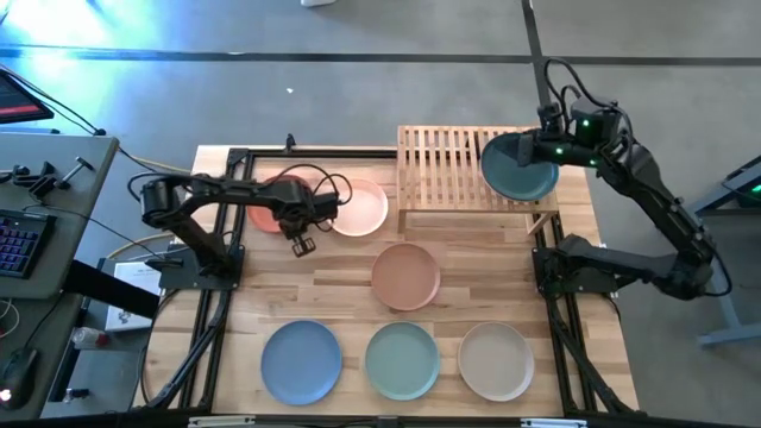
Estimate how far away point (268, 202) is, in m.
0.78
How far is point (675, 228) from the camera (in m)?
0.63
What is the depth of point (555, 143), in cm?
70.4
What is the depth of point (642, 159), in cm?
62.9
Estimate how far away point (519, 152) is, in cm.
67.8
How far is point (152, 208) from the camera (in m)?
0.67
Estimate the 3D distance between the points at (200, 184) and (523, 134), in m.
0.59
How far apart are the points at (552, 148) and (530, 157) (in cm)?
6.4
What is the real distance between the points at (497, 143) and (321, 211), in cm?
41.6
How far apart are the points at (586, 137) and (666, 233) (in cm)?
21.8
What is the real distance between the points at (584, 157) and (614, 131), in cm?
6.7
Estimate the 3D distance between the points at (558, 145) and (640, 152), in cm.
12.9
